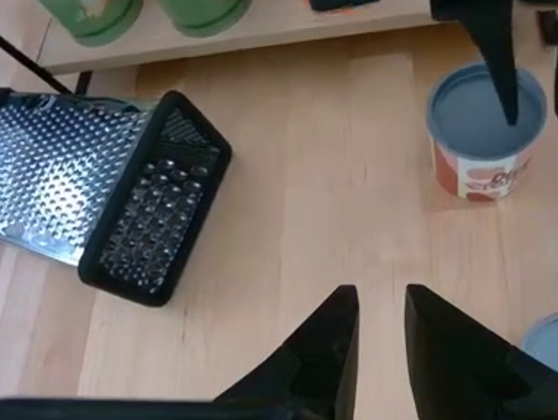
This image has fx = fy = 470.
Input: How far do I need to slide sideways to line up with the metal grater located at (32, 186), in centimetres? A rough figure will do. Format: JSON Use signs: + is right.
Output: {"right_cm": -21}
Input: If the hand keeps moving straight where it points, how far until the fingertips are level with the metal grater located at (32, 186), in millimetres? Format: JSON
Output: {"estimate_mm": 196}
